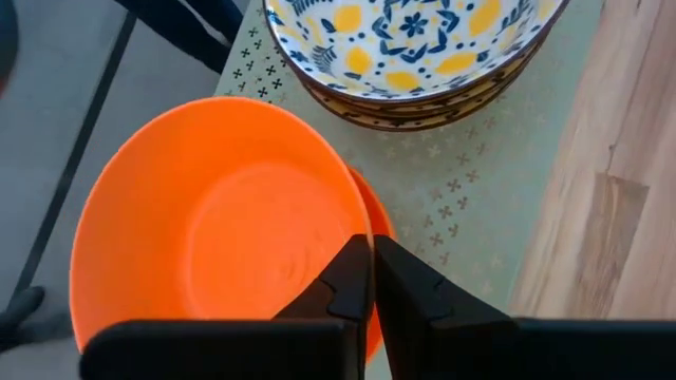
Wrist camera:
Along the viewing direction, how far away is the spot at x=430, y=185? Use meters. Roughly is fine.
That's 0.33 m.
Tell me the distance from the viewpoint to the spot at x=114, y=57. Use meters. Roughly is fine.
Around 1.57 m.
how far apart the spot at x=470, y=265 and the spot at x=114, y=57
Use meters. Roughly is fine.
About 1.86 m, straight-line.
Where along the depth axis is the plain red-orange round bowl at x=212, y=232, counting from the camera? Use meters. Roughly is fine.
Estimated at 0.15 m.
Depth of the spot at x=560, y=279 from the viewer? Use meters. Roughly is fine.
Looks like 0.29 m.
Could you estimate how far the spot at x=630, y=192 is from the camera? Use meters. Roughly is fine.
It's roughly 0.28 m from the lens.
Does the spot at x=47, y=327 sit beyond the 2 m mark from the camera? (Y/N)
N
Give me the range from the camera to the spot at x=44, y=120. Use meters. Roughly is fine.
Its depth is about 1.63 m.
